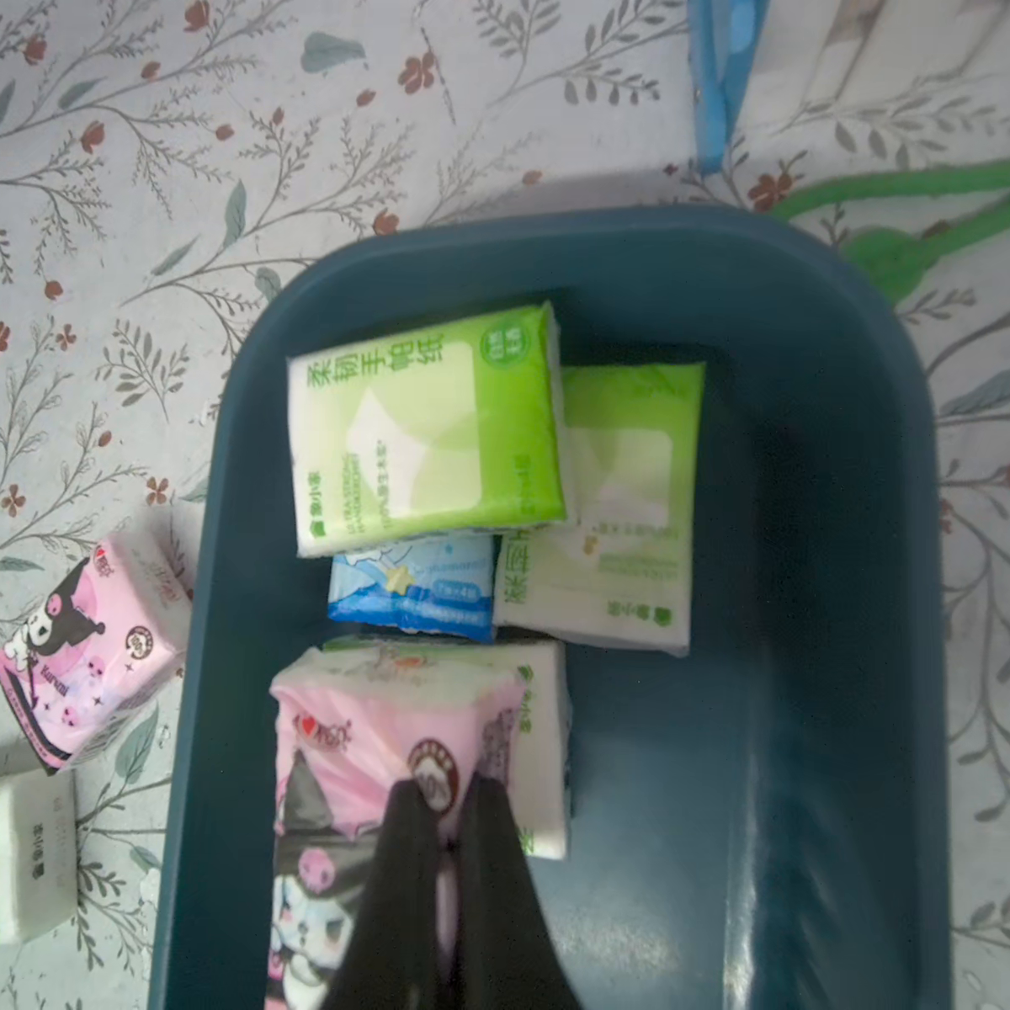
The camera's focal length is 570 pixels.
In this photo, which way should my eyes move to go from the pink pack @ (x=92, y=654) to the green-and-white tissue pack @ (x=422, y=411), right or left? Right
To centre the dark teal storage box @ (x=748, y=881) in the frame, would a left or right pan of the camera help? Right
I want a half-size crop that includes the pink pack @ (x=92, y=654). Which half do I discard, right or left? Right
